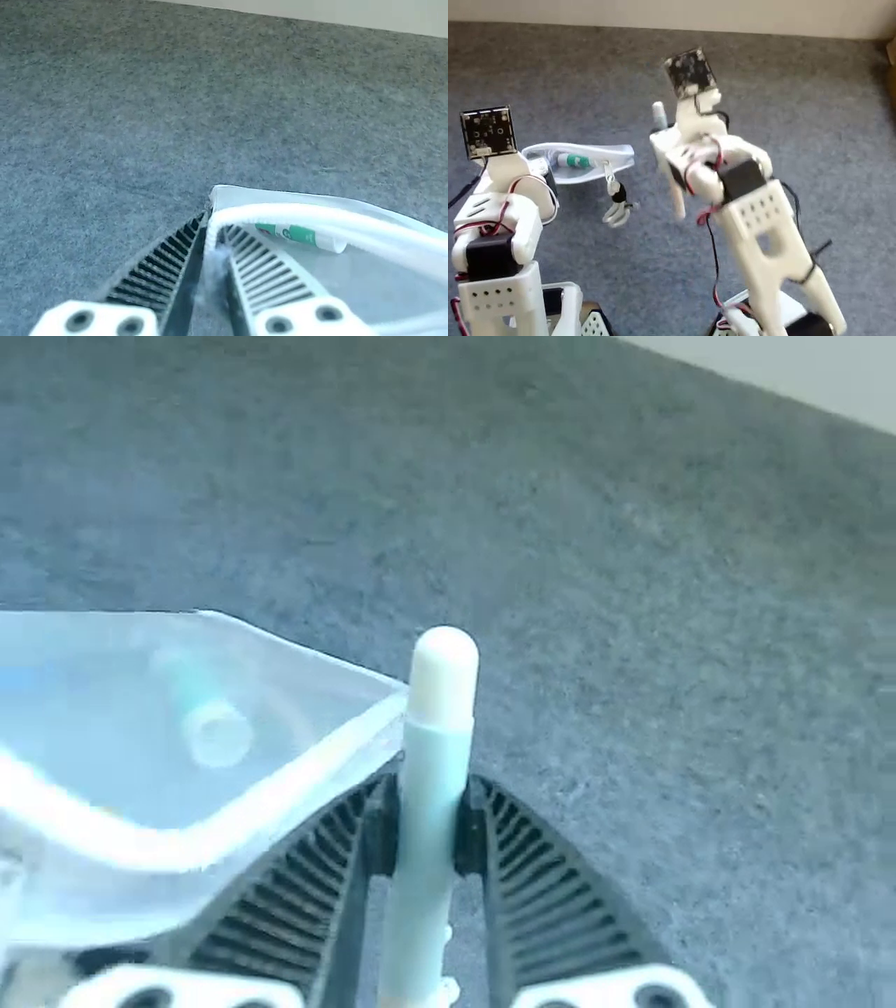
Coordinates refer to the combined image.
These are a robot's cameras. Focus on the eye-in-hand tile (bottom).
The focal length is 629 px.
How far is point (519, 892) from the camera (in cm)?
9.6
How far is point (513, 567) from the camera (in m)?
0.324
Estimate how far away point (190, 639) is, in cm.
30.6
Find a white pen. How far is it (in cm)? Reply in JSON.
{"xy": [432, 742], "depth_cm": 11.9}
